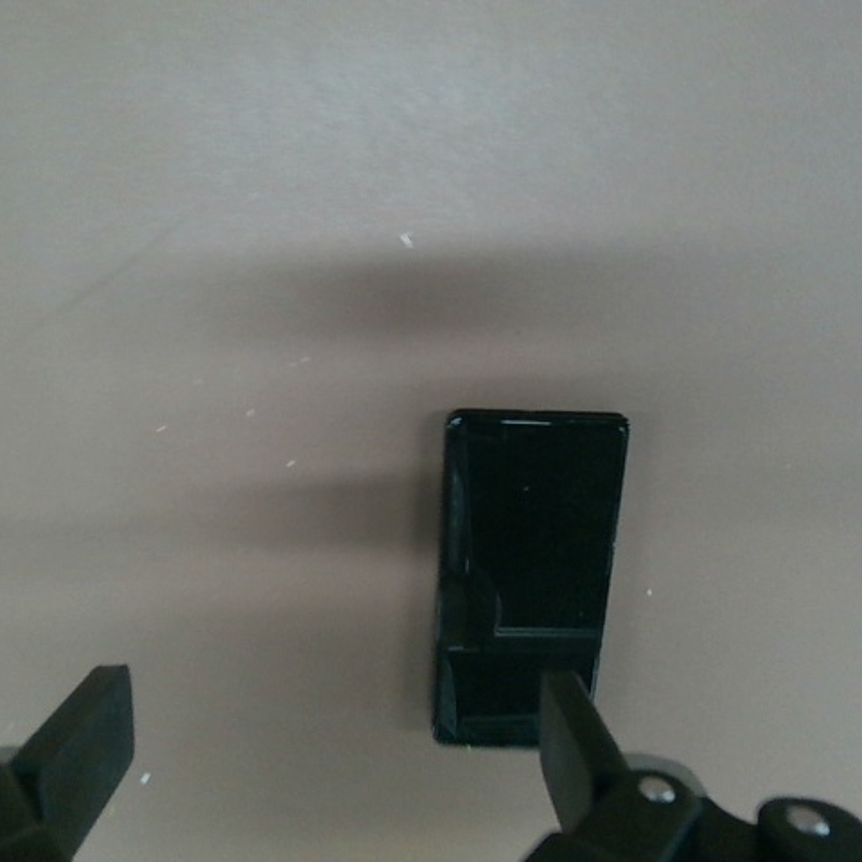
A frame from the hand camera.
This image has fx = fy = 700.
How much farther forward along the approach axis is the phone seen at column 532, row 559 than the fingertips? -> 11.9 centimetres
